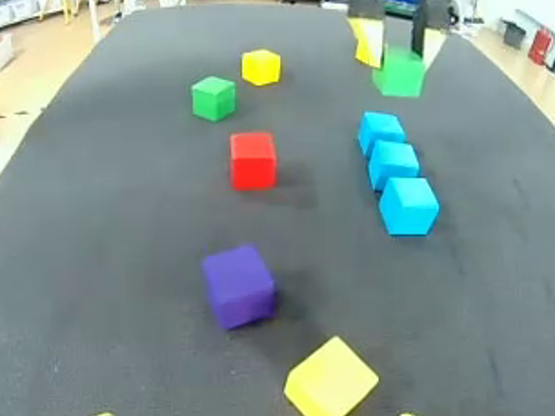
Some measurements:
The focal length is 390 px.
Q1. Along the viewing direction, how far away is the spot at pixel (50, 389)? Measure in centimeters.
A1. 16

Q2. How far is the spot at pixel (441, 215) from where the picture was taken? Measure in centimeters.
A2. 28

Q3. The spot at pixel (242, 266) from the spot at pixel (301, 322), distance? Measure in centimeters.
A3. 5

